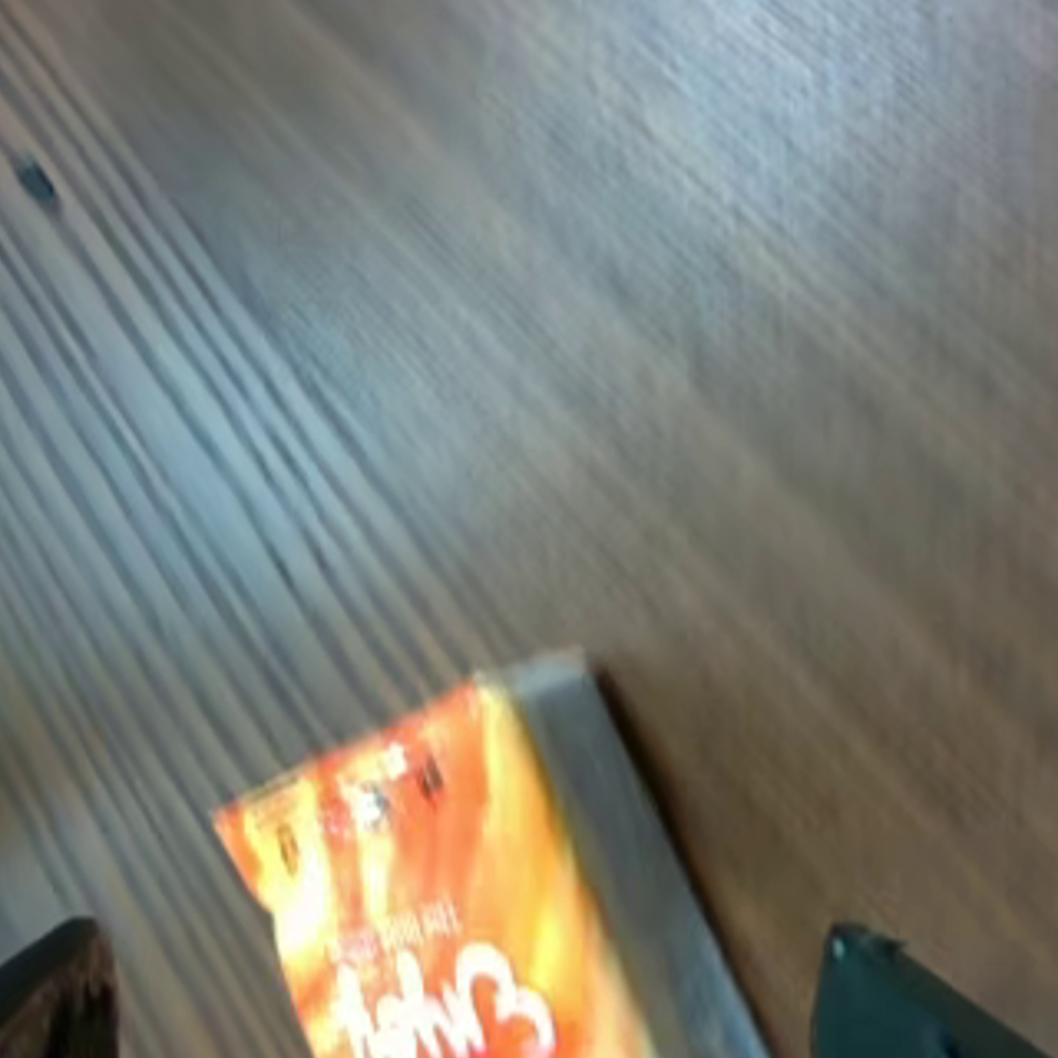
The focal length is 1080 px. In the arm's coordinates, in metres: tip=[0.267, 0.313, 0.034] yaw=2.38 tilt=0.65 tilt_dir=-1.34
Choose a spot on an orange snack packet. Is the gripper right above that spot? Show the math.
Orange snack packet: pixel (398, 848)
Where the gripper would land: (581, 892)
Error right in the picture ≈ -0.022 m
Error up in the picture ≈ 0.001 m
Picture right, in the arm's axes = (cos(yaw), sin(yaw)) = (cos(2.38), sin(2.38)) = (-0.724, 0.690)
Picture up, in the arm's axes = (-sin(yaw), cos(yaw)) = (-0.690, -0.724)
Move = error right × picture right + error up × picture up = -0.022 × (-0.724, 0.690) + 0.001 × (-0.690, -0.724) = (0.015, -0.016) m
New position = tip + move = (0.267, 0.313) + (0.015, -0.016) = (0.282, 0.297) m
Length of the move = √(0.015² + (-0.016)²) = 0.022 m
Lined up (within 0.02 m)? 0.022 ≥ 0.02, so no
